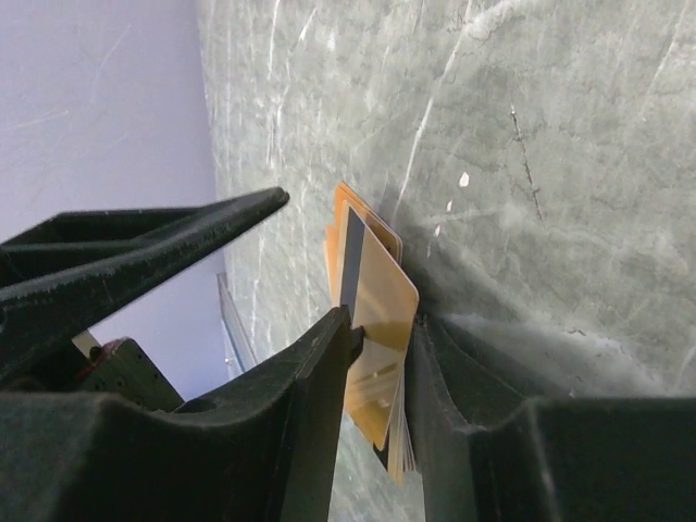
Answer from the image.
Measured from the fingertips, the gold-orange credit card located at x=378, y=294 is 1.1 cm away.
